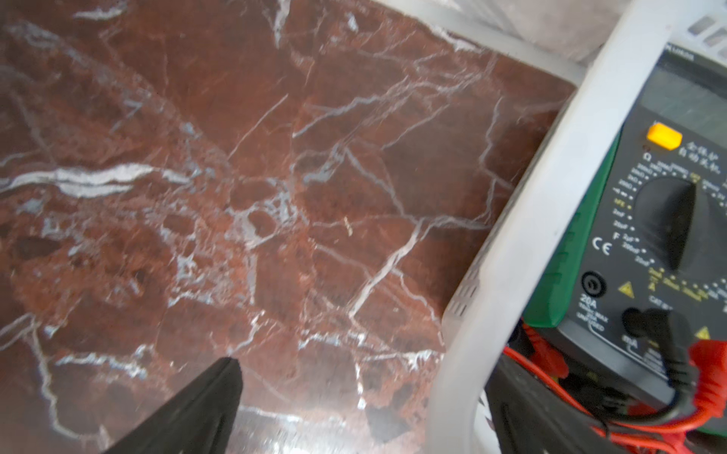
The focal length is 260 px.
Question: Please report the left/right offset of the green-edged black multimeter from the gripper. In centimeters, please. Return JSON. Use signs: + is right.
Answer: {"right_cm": 12.8}

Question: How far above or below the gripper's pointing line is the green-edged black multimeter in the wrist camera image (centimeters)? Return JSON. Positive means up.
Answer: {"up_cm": 2.4}

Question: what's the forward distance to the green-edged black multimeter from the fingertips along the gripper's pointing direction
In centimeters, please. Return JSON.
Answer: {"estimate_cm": 3.7}

